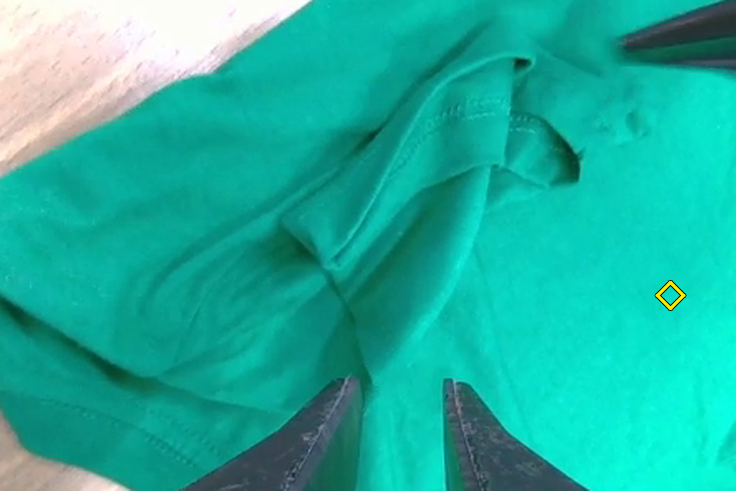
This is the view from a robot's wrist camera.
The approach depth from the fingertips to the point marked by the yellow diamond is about 12 centimetres.
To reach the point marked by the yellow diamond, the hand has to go right.
